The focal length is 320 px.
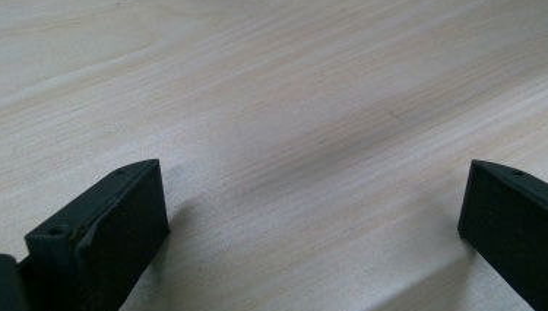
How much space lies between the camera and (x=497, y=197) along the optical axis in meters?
0.069

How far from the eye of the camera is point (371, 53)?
130 millimetres

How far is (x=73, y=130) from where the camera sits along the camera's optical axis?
0.385 ft

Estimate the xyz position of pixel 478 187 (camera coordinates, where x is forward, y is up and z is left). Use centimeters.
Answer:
(7.5, -0.8, -5.0)

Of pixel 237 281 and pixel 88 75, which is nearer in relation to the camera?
pixel 237 281

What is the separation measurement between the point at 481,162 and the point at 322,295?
0.055 metres

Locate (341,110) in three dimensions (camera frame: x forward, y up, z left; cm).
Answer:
(11.8, 1.7, -2.5)

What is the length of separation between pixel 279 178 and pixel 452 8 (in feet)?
0.374

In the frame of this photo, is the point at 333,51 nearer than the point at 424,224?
No

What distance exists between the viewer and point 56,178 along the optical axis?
109mm

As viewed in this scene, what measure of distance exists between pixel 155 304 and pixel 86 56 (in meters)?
0.103

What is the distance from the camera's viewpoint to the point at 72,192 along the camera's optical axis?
0.107 metres

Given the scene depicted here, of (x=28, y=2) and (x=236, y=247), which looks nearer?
(x=236, y=247)

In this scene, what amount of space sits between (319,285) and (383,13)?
11.8cm

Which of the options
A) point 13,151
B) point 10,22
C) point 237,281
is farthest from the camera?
point 10,22

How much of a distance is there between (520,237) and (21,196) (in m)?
0.141

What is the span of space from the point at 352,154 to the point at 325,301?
0.049 metres

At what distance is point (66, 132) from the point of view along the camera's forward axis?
117mm

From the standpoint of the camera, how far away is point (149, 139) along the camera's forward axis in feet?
0.376

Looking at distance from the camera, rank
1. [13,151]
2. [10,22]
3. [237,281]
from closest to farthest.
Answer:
1. [237,281]
2. [13,151]
3. [10,22]

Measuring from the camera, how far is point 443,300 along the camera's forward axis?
8.8cm

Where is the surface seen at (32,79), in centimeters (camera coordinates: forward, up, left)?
(12.9, 3.0, 9.6)

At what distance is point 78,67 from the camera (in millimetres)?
130
